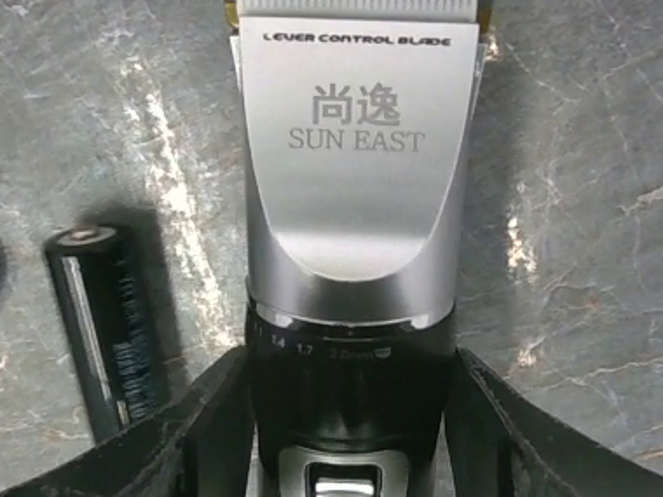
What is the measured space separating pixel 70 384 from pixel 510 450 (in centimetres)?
12.0

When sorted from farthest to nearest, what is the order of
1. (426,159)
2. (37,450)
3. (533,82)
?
(37,450)
(533,82)
(426,159)

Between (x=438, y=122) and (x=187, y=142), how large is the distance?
0.059 m

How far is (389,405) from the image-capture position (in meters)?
0.122

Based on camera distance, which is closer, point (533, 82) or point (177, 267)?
point (533, 82)

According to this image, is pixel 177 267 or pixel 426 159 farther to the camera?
pixel 177 267

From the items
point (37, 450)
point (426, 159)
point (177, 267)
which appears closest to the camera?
point (426, 159)

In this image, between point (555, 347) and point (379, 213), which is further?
point (555, 347)

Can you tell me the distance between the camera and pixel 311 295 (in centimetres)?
11.5

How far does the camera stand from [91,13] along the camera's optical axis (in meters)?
0.138

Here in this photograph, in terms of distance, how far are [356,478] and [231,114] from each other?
0.077 m

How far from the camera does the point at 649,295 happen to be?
0.149 meters

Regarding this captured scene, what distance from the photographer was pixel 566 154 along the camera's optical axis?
13.9 cm

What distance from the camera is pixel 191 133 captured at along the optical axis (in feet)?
0.475

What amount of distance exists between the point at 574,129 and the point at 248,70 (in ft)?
0.224

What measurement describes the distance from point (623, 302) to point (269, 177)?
0.087 metres

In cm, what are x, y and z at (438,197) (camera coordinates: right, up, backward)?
(1.8, 0.8, -11.1)

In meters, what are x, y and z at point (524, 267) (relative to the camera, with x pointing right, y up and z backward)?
(0.043, -0.004, -0.149)

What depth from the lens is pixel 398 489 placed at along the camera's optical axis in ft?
0.417

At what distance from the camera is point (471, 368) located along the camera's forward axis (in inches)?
4.94

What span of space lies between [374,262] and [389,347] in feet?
0.052

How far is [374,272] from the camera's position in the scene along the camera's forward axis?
114mm

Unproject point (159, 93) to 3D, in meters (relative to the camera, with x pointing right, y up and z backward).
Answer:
(-0.035, 0.032, -0.143)
